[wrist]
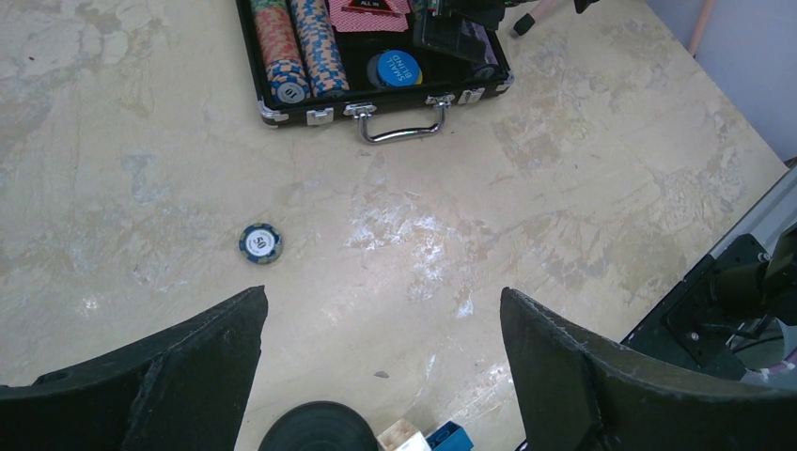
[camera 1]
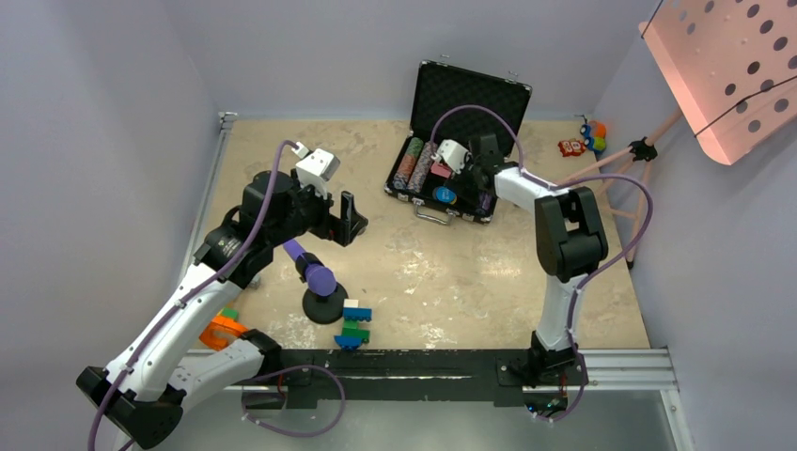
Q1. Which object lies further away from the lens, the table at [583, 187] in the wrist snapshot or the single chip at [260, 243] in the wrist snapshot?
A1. table

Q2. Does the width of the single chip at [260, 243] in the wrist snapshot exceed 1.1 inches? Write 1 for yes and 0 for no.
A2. 1

